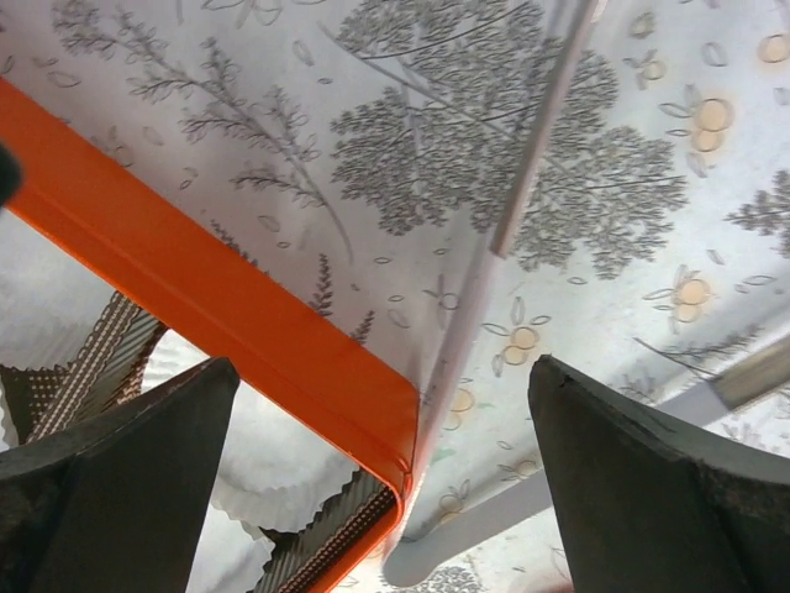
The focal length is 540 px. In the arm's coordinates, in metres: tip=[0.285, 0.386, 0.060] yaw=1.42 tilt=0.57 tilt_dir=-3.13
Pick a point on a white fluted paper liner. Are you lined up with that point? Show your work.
White fluted paper liner: at (284, 470)
Spot straight below the gripper: (397, 305)
Offset right in the picture ≈ -0.049 m
Offset up in the picture ≈ -0.077 m
Picture right, in the arm's axes = (cos(yaw), sin(yaw)) = (cos(1.42), sin(1.42)) = (0.150, 0.989)
Picture up, in the arm's axes = (-sin(yaw), cos(yaw)) = (-0.989, 0.150)
Move = offset right × picture right + offset up × picture up = -0.049 × (0.150, 0.989) + (-0.077) × (-0.989, 0.150) = (0.069, -0.060) m
New position = tip + move = (0.285, 0.386) + (0.069, -0.060) = (0.354, 0.326) m
Distance to move = √(0.069² + (-0.060)²) = 0.091 m
Lined up (within 0.02 m)? 0.091 ≥ 0.02, so no
